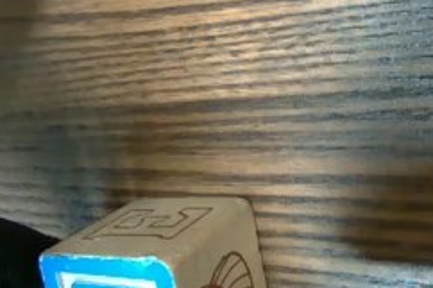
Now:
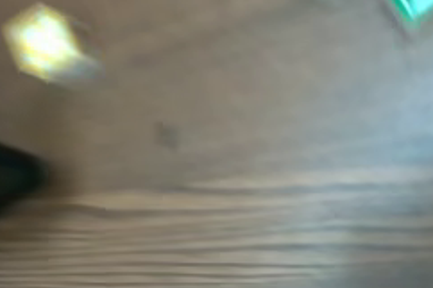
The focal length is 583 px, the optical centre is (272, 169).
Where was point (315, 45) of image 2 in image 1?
out of view
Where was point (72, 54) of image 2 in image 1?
out of view
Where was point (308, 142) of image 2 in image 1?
out of view
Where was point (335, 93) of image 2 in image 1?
out of view
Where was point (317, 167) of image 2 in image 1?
out of view
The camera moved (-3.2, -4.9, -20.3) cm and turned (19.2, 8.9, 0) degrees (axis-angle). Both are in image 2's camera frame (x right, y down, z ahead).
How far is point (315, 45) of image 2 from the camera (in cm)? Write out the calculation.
Match in image 1: out of view, so can't triangulate
Estimated depth: about 31.4 cm
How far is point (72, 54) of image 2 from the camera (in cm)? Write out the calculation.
Match in image 1: out of view, so can't triangulate
Estimated depth: about 32.6 cm
